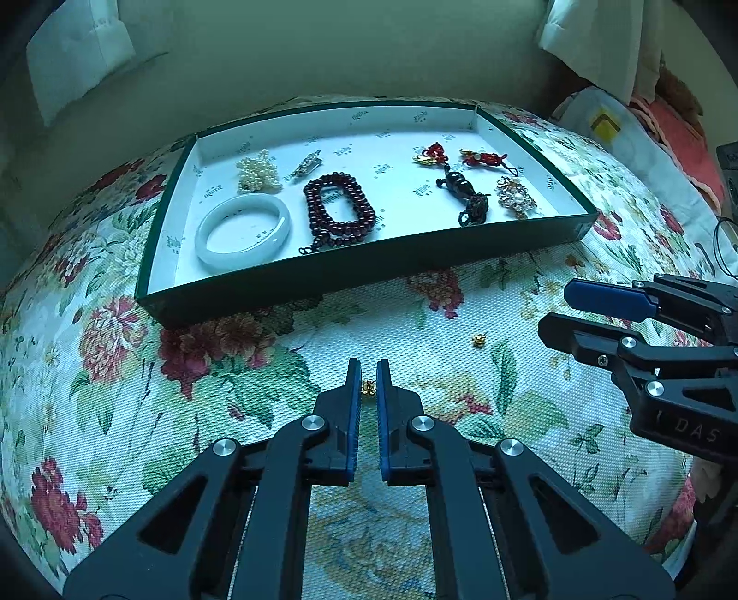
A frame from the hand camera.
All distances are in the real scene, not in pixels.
- range the spot at pixel [558, 227] to the spot at pixel [312, 168]: 8.2 in
- the spot at pixel [558, 227] distance to camera: 6.8 in
- depth reading for the spot at pixel [312, 168]: 9.0 in
- the spot at pixel [374, 484]-to-spot at pixel [507, 216] depth gap: 4.0 in
